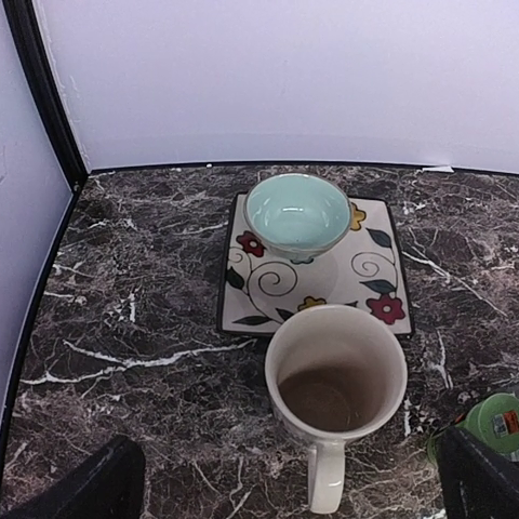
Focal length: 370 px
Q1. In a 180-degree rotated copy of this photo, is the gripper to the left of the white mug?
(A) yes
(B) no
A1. B

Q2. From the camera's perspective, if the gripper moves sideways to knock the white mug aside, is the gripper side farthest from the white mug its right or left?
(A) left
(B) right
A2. A

